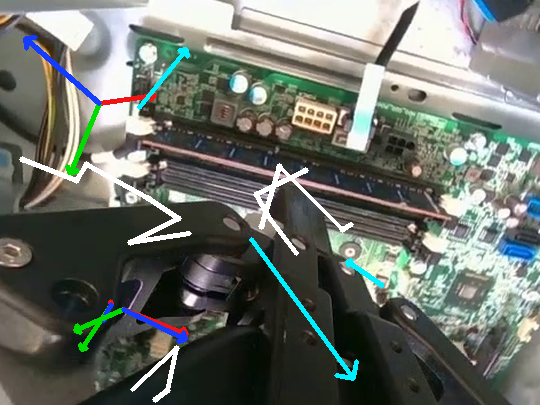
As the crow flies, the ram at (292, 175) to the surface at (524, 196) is 12 centimeters.
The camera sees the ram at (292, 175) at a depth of 19 centimeters.
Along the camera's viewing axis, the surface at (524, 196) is 22 centimeters out.
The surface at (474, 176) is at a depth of 22 centimeters.
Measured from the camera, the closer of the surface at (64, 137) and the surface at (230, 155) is the surface at (230, 155).
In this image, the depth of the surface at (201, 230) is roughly 10 centimeters.
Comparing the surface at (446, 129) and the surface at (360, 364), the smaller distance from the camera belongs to the surface at (360, 364).
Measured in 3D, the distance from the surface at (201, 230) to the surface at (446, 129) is 15 centimeters.
